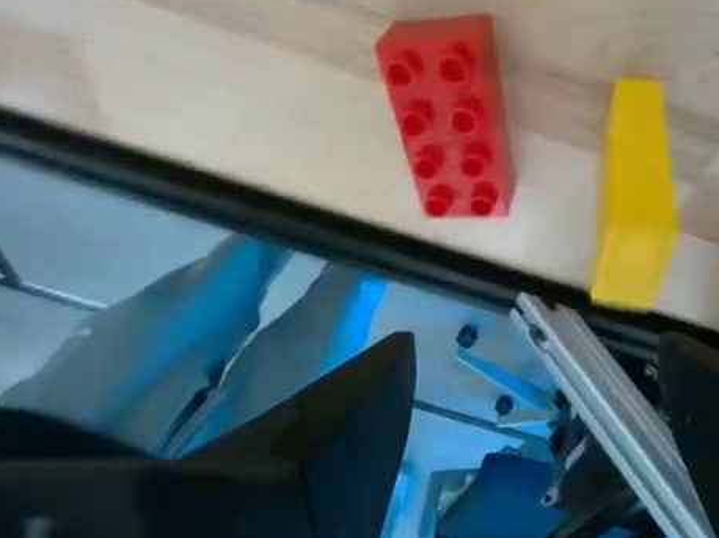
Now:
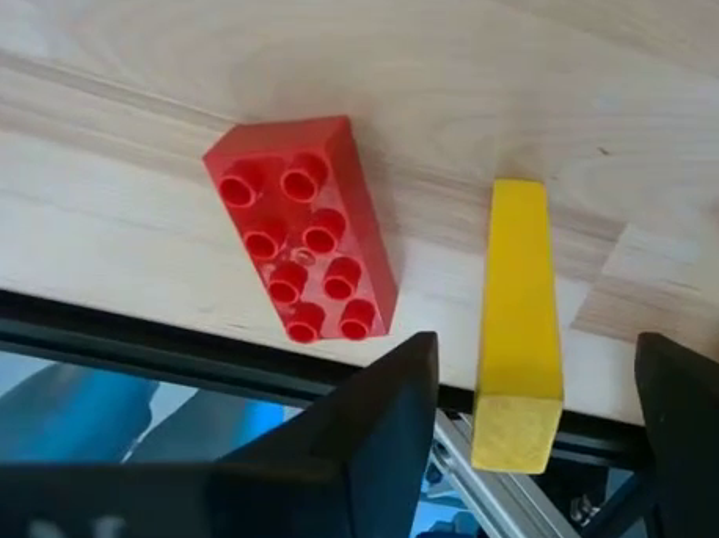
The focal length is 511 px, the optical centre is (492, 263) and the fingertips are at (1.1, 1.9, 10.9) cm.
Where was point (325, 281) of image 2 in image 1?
[462, 160]
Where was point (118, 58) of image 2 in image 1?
out of view
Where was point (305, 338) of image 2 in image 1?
[438, 212]
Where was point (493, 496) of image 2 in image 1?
[580, 366]
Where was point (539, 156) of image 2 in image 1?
[660, 56]
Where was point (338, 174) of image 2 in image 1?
[483, 63]
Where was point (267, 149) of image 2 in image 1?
[428, 39]
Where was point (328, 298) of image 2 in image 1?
[463, 176]
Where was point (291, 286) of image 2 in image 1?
[433, 163]
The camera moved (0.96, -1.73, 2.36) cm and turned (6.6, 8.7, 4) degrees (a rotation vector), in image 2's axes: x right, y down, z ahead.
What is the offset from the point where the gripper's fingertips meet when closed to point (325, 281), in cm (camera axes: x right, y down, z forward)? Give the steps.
Same point in image 1: (462, 160)
Lens distortion: small
With the camera's turn undone = (462, 160) rotated by (-6.6, -8.7, -4) degrees = (379, 224)
Disparity in y = 224 - 281 = -57 px
Pixels from centre = 224 - 263 = -39 px
Depth = (focal length × move down - pixels from centre × move ahead) / disparity = (511 × (-1.73) - (-39) × 2.36) / (-57) = (-884.03 - (-92.04)) / (-57) = -791.99 / (-57) = 13.9 cm
Right of the camera = (x - centre x) × depth / focal length = (325 - 492) × 13.9 / 511 = -4.5 cm
Down from the camera = (y - centre y) × depth / focal length = (281 - 263) × 13.9 / 511 = 0.5 cm
From the fingertips = (right, down, depth) - fingertips = (-4.5, 0.5, 13.9) - (1.1, 1.9, 10.9) = (-5.6, -1.4, 3.0) cm
Between the fingers? no
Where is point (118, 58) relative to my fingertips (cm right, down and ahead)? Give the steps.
Same point in image 1: out of view, so can't triangulate
Estimated depth ≈ 12.6 cm
Right of the camera ≈ -9.4 cm
Down from the camera ≈ -5.1 cm
From the fingertips = (right, down, depth) - fingertips = (-9.4, -5.1, 12.6) - (1.1, 1.9, 10.9) = (-10.5, -7.0, 1.7) cm
Between the fingers? no
